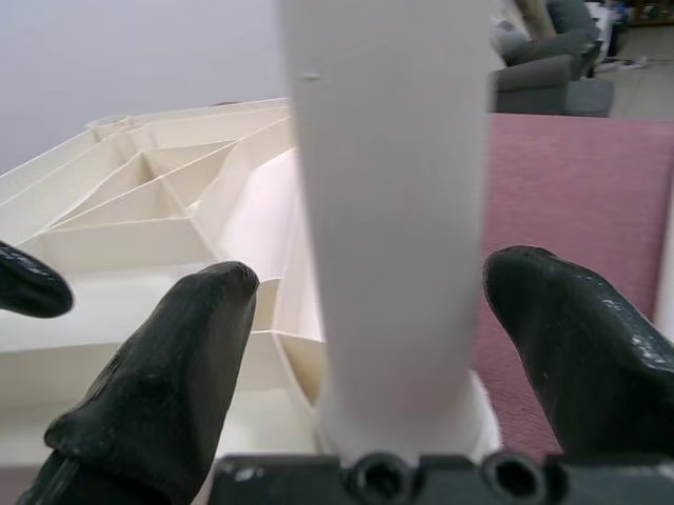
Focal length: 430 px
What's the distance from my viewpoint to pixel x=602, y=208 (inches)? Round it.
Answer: 12 in
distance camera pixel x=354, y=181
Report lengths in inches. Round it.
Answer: 3 in
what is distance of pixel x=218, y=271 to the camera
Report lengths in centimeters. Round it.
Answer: 9 cm
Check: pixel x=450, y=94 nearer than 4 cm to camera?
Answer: no
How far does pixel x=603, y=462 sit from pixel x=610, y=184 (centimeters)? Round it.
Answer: 36 cm
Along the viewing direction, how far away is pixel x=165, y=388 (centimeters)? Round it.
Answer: 6 cm
